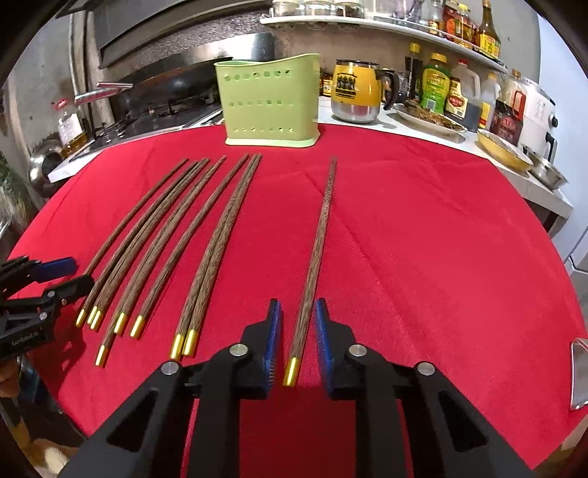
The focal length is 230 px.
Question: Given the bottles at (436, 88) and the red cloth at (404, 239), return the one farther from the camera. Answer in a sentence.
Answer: Depth comparison of the bottles at (436, 88) and the red cloth at (404, 239): the farther is the bottles.

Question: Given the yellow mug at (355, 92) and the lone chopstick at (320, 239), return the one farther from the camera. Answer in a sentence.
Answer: Depth comparison of the yellow mug at (355, 92) and the lone chopstick at (320, 239): the farther is the yellow mug.

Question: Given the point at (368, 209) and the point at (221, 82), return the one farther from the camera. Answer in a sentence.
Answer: Depth comparison of the point at (368, 209) and the point at (221, 82): the farther is the point at (221, 82).

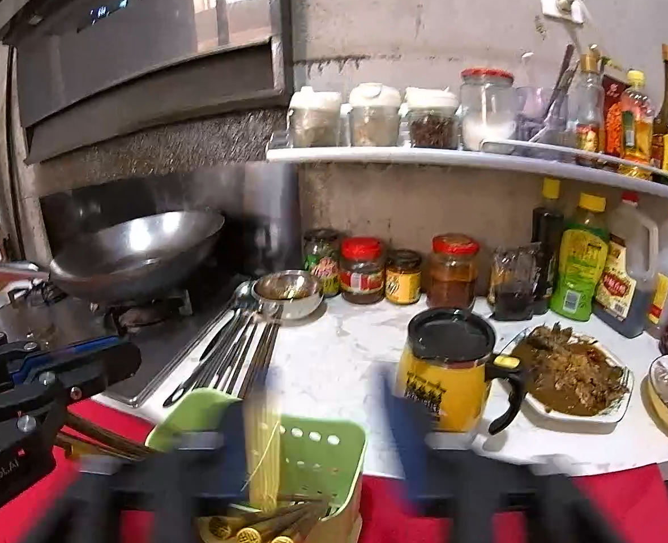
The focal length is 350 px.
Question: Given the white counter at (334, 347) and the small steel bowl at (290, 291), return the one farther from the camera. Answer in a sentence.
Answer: Depth comparison of the white counter at (334, 347) and the small steel bowl at (290, 291): the farther is the small steel bowl.

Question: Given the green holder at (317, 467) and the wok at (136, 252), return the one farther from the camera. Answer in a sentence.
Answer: Depth comparison of the green holder at (317, 467) and the wok at (136, 252): the farther is the wok.

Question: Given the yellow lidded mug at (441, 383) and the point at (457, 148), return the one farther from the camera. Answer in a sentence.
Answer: Depth comparison of the yellow lidded mug at (441, 383) and the point at (457, 148): the farther is the point at (457, 148).

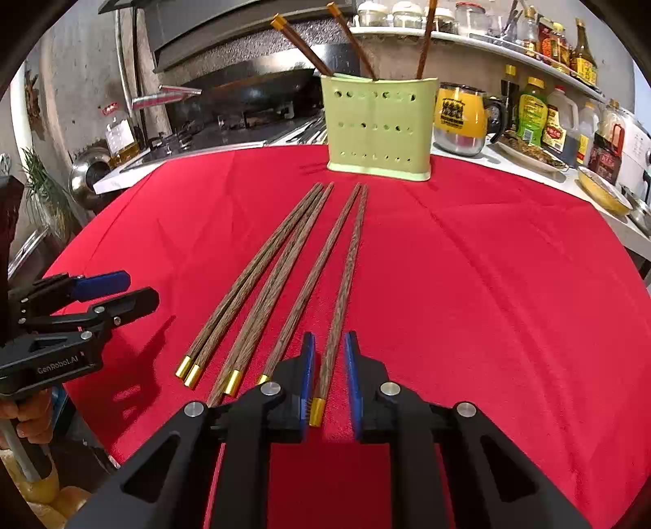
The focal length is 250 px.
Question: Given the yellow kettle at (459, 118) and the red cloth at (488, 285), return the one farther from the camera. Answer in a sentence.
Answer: Depth comparison of the yellow kettle at (459, 118) and the red cloth at (488, 285): the farther is the yellow kettle.

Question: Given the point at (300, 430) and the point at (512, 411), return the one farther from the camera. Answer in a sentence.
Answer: Depth comparison of the point at (300, 430) and the point at (512, 411): the farther is the point at (512, 411).

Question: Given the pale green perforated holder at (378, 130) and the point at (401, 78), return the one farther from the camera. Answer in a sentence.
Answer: Depth comparison of the pale green perforated holder at (378, 130) and the point at (401, 78): the farther is the point at (401, 78).

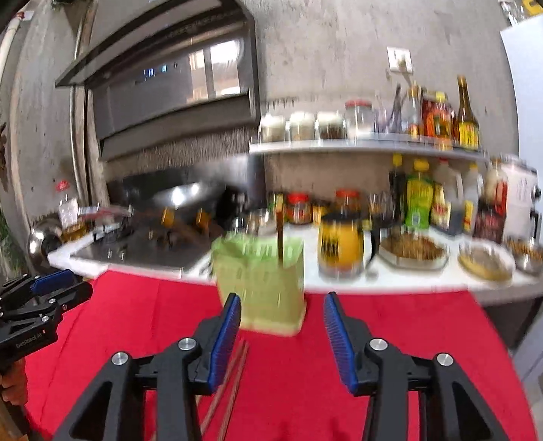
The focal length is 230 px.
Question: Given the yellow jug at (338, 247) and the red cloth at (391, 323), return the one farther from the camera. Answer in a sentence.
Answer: Depth comparison of the yellow jug at (338, 247) and the red cloth at (391, 323): the farther is the yellow jug.

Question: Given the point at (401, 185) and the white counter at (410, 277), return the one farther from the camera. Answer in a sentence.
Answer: Depth comparison of the point at (401, 185) and the white counter at (410, 277): the farther is the point at (401, 185).

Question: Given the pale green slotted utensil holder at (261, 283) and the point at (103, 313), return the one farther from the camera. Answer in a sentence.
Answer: Depth comparison of the pale green slotted utensil holder at (261, 283) and the point at (103, 313): the farther is the point at (103, 313).

